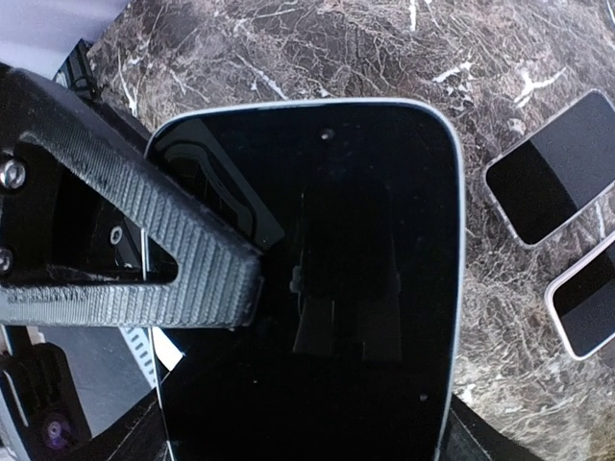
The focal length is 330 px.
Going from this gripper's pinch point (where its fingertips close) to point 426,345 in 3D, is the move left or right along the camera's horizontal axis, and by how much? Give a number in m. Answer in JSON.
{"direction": "right", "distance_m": 0.028}

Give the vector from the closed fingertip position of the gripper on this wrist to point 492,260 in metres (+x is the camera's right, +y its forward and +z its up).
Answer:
(0.150, 0.131, 0.029)

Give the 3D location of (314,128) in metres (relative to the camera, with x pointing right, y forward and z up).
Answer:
(0.003, 0.067, 0.022)

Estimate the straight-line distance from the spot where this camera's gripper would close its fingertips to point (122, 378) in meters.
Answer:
0.366

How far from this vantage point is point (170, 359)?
0.071m

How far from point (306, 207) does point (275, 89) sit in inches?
10.03

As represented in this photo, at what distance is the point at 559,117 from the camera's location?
0.194m

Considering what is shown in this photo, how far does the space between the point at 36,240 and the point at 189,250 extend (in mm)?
47

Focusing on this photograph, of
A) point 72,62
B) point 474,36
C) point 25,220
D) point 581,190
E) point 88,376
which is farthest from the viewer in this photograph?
point 72,62

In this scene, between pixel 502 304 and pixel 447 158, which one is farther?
pixel 502 304

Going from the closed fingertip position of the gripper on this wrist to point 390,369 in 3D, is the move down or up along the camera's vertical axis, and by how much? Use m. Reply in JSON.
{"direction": "up", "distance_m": 0.021}

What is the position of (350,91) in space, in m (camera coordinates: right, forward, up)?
(0.044, 0.264, 0.120)

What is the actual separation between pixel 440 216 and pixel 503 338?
8.74 inches

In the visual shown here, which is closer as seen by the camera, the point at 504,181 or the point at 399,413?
the point at 399,413

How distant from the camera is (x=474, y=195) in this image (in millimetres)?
231

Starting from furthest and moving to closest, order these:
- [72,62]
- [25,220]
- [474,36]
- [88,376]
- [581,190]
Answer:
1. [72,62]
2. [88,376]
3. [474,36]
4. [581,190]
5. [25,220]

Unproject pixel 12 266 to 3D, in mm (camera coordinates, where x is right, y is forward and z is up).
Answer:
(-71, 60, -9)

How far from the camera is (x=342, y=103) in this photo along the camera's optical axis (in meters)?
0.067

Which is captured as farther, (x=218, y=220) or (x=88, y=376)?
(x=88, y=376)

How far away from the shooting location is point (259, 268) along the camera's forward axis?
6.3cm

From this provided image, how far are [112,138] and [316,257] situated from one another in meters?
0.050

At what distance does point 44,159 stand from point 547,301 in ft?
0.971

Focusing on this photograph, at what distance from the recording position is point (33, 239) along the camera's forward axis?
6.5cm

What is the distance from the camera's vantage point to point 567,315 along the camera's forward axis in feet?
0.626

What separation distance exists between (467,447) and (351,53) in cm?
29.4

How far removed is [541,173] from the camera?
20.2 centimetres

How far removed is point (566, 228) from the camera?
20.3 centimetres
